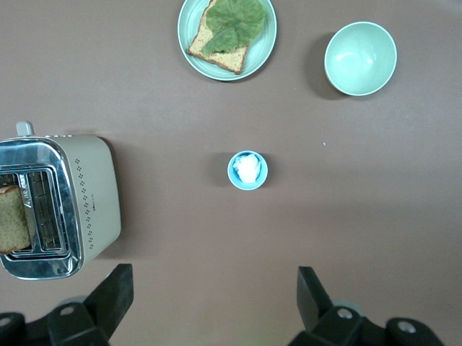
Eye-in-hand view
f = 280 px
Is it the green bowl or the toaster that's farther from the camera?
green bowl
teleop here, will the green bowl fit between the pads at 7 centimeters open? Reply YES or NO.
NO
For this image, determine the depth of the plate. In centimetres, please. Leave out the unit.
57.5
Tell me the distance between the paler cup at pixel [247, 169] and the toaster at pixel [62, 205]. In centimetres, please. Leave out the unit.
34.6
